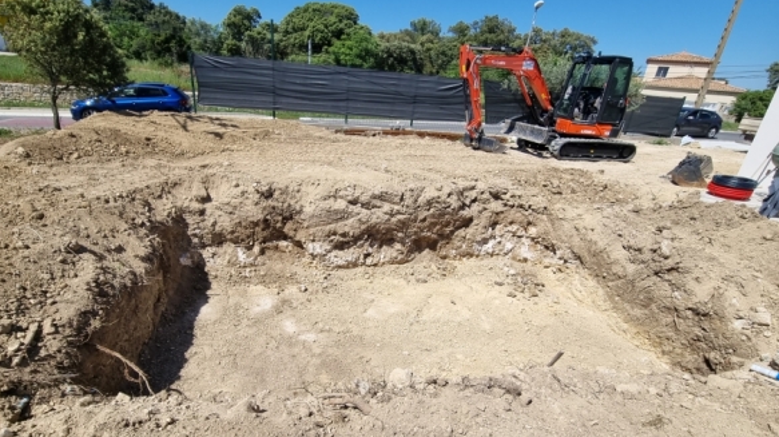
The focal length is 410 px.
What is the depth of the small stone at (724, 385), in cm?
406.2
